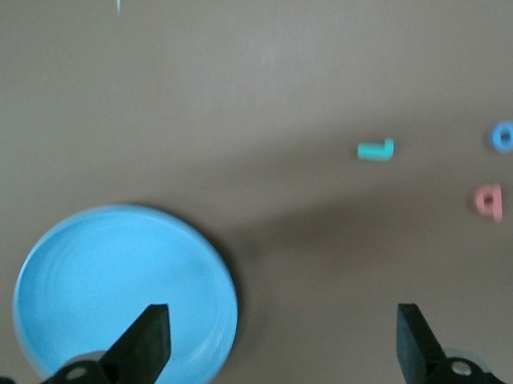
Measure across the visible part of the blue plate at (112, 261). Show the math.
True size ≈ 19.5 cm
Edge pixels: (19, 274), (236, 324)
Apparent size = √((236 - 19)² + (324 - 274)²) = 223 px
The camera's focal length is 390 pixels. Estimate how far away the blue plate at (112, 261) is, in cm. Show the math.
Distance from the camera = focal length · true size / apparent size = 390 · 19.5 / 223 = 34.1 cm
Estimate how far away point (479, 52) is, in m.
0.345
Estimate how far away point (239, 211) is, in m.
0.360
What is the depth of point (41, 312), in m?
0.353
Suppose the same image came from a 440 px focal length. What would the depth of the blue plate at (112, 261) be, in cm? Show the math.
Distance from the camera = focal length · true size / apparent size = 440 · 19.5 / 223 = 38.5 cm
